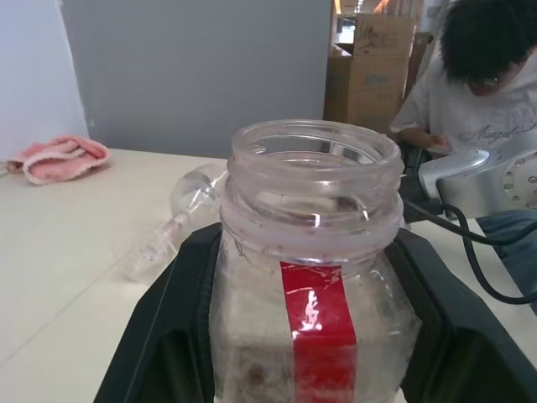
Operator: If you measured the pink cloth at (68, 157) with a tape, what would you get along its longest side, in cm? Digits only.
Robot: 13.8
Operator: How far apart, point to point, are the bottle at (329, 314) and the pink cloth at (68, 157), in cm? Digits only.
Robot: 60.0
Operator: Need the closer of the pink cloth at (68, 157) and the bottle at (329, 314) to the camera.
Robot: bottle
